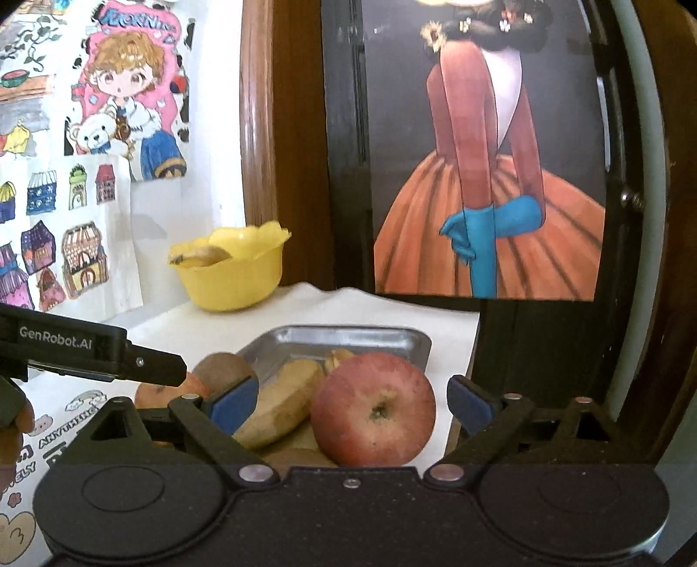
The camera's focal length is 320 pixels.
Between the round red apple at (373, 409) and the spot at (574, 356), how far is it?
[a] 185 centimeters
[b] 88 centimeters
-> [b] 88 centimeters
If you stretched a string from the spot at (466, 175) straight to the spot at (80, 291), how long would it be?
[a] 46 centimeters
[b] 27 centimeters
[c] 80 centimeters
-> [c] 80 centimeters
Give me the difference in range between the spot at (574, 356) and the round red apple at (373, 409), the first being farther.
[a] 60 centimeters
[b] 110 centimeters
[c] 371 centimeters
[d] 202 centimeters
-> [a] 60 centimeters
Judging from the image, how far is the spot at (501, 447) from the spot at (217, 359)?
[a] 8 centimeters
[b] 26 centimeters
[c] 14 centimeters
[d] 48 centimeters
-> [b] 26 centimeters
